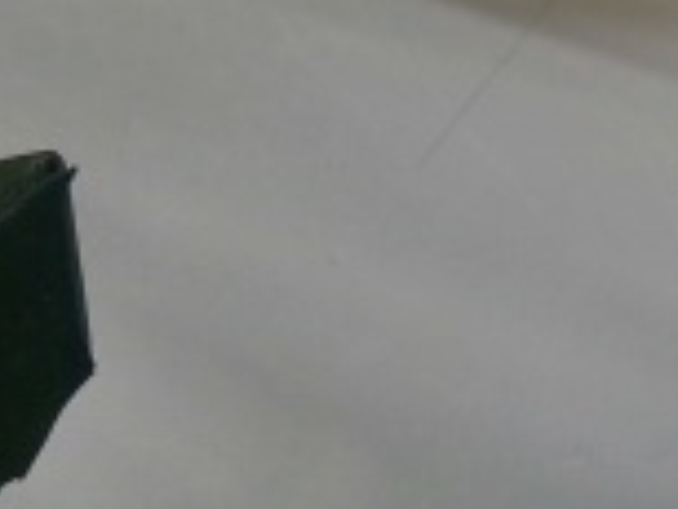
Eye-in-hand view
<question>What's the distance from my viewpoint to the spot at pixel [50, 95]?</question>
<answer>Around 217 millimeters.</answer>
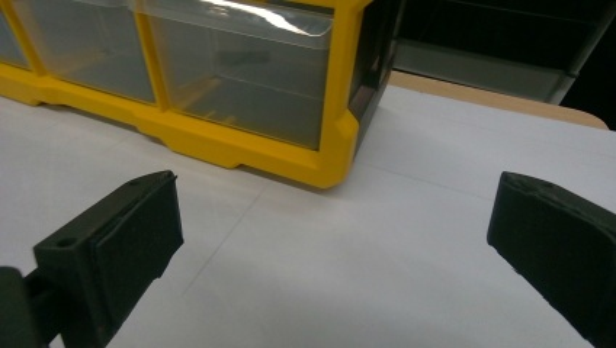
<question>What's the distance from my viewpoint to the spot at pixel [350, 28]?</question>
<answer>Around 137 millimeters.</answer>
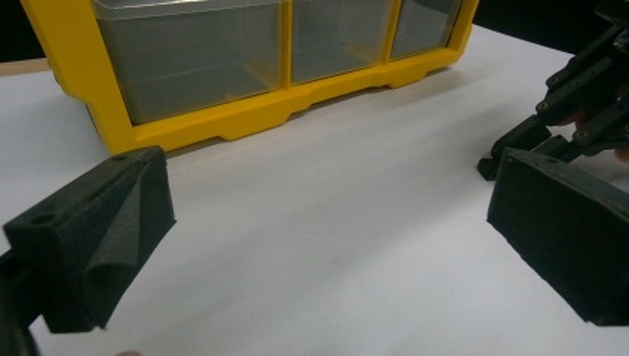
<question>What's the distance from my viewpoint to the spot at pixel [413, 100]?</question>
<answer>Around 332 millimeters.</answer>
